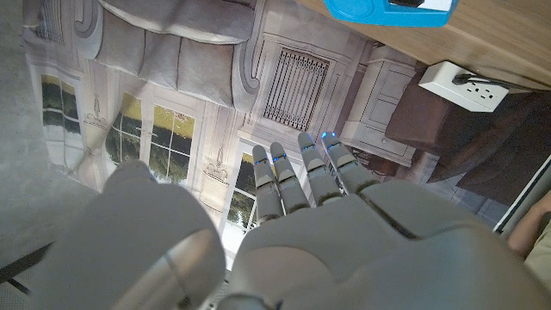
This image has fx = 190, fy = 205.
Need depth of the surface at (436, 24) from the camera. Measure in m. 0.255 m
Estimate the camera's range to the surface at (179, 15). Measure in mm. 577 mm
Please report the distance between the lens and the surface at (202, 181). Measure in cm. 70.4 cm
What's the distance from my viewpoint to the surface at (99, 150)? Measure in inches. 30.0 in
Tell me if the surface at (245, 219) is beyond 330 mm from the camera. Yes
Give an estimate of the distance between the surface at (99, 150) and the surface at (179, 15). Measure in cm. 57.7 cm
